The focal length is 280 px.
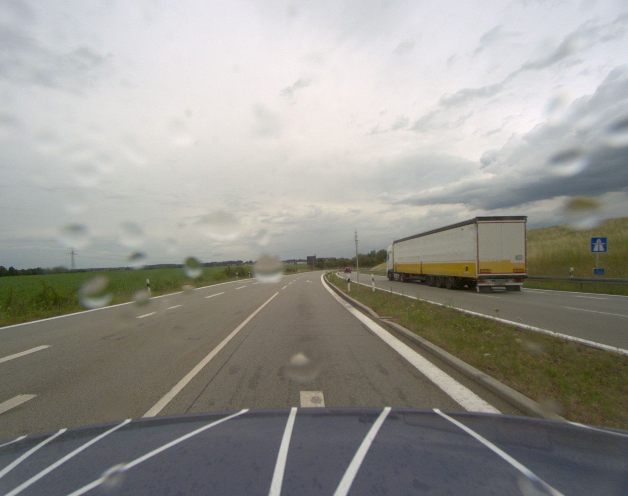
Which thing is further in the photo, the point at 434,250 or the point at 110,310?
the point at 434,250

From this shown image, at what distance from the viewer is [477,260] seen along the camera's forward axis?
1506 cm

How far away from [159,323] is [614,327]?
12.1 m

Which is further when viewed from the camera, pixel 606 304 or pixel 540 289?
pixel 540 289

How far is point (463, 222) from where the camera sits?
1654 centimetres

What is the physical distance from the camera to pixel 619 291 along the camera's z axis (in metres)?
14.9

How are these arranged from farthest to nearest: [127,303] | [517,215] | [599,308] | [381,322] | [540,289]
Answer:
[540,289]
[517,215]
[127,303]
[599,308]
[381,322]

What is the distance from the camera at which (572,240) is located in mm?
33129

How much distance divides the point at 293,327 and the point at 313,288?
12918 mm

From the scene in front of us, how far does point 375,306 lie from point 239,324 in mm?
5644

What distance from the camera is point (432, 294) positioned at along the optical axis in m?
15.7

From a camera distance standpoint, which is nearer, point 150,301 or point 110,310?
point 110,310

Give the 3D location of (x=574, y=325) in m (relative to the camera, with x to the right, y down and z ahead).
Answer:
(6.60, 2.02, 7.44)

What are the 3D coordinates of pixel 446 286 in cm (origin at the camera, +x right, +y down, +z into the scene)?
(839, 249, 1816)

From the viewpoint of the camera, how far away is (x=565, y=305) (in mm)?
11245

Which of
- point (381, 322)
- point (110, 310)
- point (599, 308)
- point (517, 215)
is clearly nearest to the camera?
point (381, 322)

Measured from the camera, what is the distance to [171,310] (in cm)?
1043

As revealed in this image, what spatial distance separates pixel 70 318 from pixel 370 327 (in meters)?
10.9

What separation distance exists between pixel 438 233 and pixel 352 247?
637 cm

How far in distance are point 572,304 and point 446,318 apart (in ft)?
23.5

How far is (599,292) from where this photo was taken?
14796mm

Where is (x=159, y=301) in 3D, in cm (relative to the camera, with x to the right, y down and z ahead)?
(-833, 285, 1411)

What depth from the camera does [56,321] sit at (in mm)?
8902
